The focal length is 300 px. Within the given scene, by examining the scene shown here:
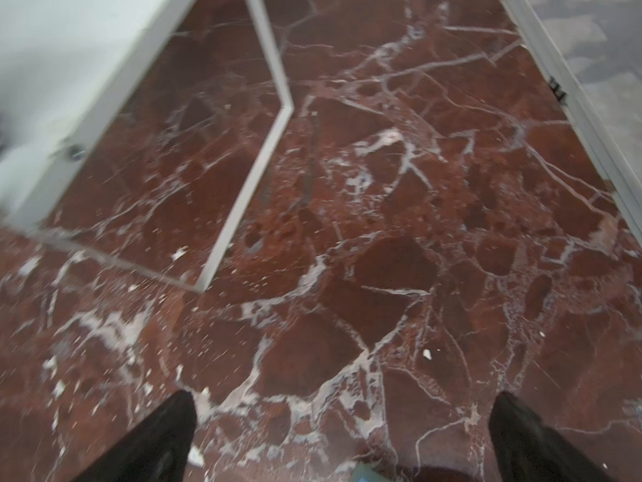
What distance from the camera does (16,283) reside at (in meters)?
0.316

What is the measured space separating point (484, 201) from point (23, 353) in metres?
0.444

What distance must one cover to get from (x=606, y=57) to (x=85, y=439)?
60.9 cm

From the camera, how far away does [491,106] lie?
11.74 inches

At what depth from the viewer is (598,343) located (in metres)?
0.224

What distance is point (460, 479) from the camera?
0.699 ft

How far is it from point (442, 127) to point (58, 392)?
1.387 ft

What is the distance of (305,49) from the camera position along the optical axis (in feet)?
1.166

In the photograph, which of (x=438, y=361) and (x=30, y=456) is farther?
(x=30, y=456)

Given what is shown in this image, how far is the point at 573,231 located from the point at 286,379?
275mm

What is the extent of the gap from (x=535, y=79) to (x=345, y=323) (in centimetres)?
30.9

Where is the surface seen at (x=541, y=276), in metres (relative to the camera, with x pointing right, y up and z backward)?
(0.188, -0.028, -0.244)

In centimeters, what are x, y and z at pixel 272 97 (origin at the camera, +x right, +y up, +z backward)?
(-5.4, 15.3, -34.1)

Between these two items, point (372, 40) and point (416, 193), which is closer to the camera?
point (416, 193)

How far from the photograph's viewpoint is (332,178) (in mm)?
300

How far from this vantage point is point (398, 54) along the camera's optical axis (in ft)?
1.099

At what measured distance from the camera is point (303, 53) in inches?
13.93

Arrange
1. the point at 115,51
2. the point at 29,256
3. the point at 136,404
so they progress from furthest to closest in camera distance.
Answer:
the point at 29,256 → the point at 136,404 → the point at 115,51

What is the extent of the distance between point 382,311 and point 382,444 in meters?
0.092

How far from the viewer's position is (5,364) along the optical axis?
0.292 metres

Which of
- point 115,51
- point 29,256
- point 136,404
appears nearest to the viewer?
point 115,51

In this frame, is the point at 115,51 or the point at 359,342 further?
the point at 359,342

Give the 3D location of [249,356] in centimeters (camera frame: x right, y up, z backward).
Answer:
(-6.0, -9.2, -26.1)
